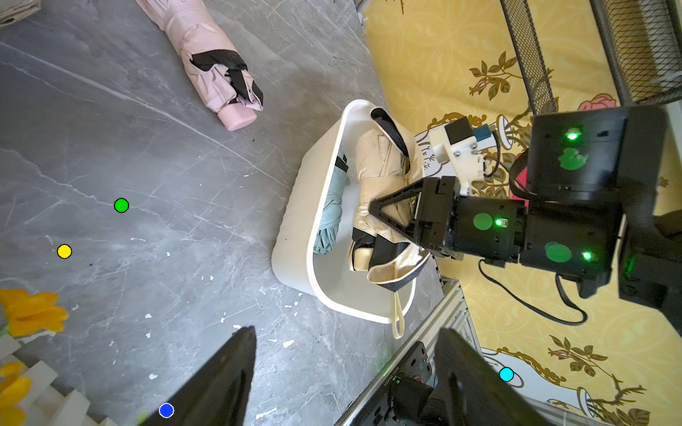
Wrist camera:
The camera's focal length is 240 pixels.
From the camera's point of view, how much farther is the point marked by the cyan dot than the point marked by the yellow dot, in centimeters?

38.5

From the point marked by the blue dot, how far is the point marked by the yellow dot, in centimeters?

26.7

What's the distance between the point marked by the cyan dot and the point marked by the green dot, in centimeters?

84.2

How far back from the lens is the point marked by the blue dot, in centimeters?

5.9

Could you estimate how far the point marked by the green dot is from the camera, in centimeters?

24.9

